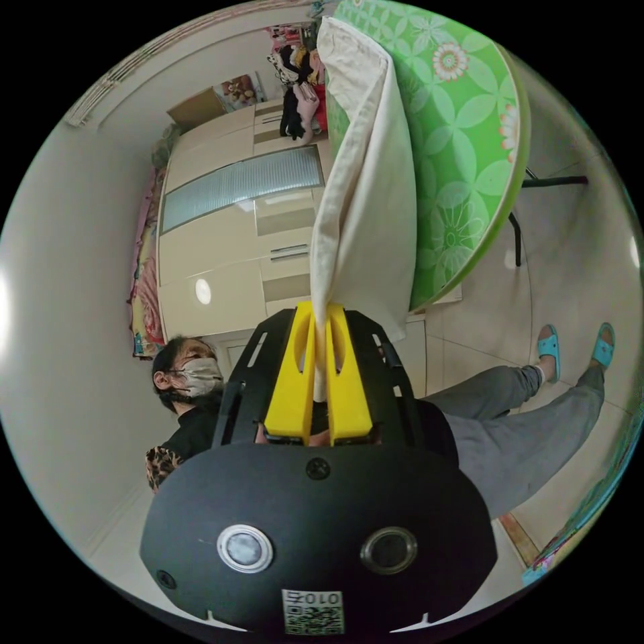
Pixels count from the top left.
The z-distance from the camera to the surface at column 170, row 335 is 160.2 cm.
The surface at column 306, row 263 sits 151.3 cm from the camera.
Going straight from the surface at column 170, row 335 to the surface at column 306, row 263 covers 159.3 cm.
